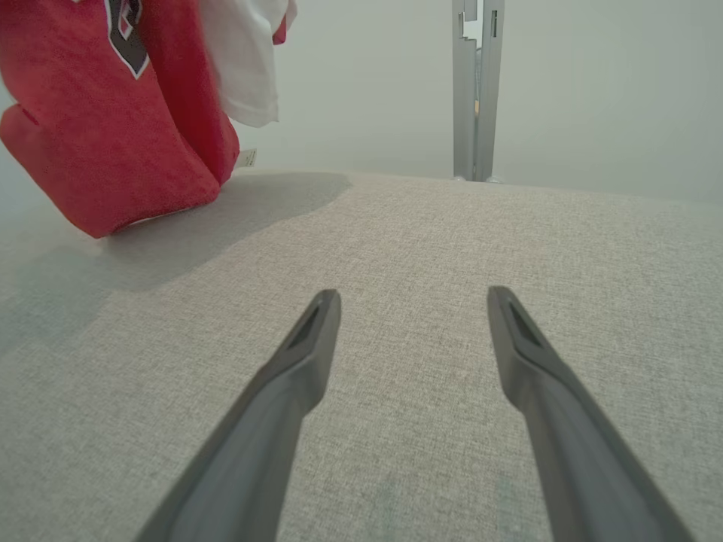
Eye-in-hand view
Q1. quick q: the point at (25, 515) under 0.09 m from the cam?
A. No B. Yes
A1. A

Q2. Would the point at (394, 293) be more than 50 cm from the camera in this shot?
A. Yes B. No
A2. B

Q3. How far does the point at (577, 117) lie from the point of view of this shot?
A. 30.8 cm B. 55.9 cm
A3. B

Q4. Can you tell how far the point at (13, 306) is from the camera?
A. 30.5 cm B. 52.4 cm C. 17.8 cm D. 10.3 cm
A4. A

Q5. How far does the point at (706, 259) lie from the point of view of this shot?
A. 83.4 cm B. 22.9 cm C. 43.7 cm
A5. B

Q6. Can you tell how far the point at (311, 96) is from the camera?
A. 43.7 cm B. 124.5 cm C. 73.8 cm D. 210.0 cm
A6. C

